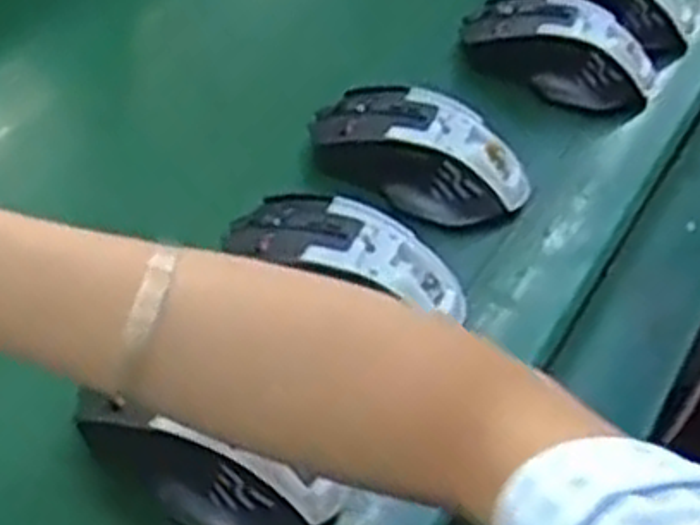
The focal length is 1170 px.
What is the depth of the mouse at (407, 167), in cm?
61.2
